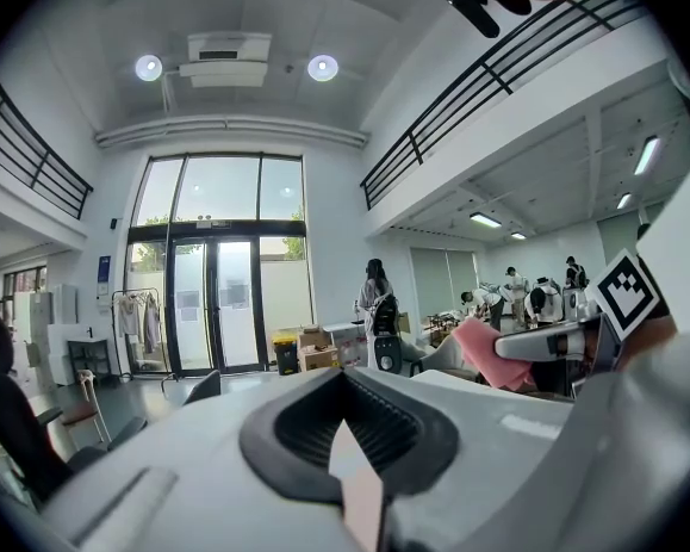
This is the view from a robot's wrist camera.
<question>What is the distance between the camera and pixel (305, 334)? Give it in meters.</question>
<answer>2.52 m</answer>
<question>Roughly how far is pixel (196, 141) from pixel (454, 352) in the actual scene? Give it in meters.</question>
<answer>5.07 m</answer>
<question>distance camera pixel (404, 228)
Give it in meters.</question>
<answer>3.88 m</answer>
